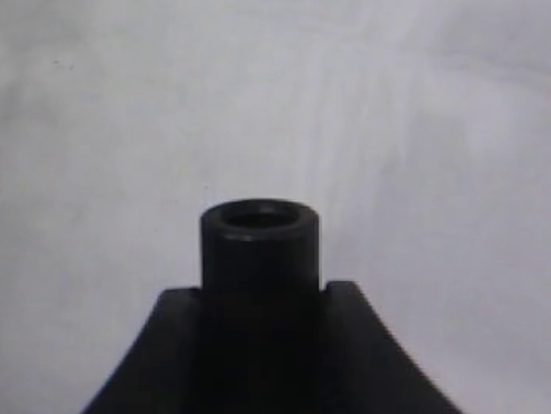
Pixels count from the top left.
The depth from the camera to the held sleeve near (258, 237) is 10.3 cm.
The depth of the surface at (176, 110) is 26.4 cm.
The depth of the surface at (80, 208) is 25.8 cm.
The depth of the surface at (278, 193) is 26.2 cm.
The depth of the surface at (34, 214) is 25.6 cm.
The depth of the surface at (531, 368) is 26.4 cm.
